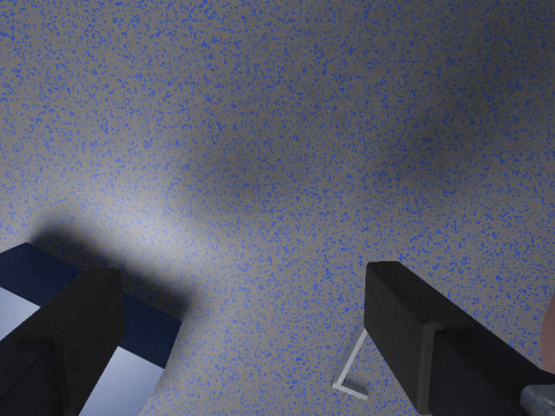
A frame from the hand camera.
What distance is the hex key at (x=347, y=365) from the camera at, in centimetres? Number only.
18.5
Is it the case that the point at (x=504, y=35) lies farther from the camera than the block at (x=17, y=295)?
yes
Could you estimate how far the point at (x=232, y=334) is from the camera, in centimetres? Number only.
18.3
